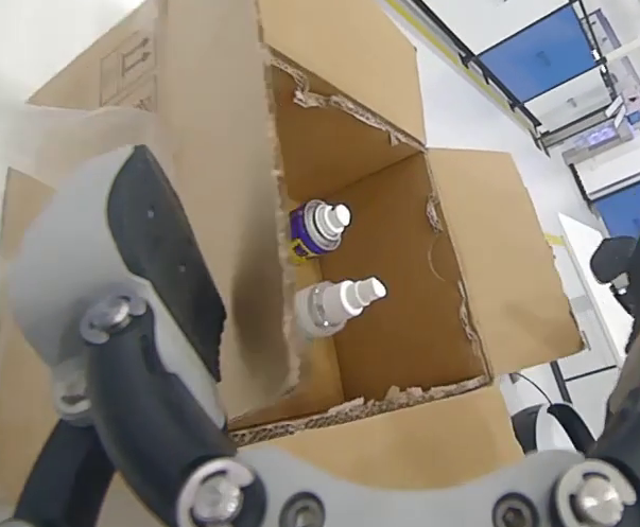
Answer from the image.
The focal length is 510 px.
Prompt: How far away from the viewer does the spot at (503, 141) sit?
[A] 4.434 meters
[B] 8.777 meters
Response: A

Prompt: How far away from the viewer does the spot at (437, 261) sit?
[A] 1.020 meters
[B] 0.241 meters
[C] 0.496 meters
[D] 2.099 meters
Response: C

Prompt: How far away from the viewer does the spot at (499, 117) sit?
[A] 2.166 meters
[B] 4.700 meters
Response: B

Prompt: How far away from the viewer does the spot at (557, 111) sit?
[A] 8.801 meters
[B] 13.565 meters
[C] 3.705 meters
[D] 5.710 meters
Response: D

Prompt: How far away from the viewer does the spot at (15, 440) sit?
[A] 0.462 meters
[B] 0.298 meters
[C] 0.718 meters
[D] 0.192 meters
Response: B

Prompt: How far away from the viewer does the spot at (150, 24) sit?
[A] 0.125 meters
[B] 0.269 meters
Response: B

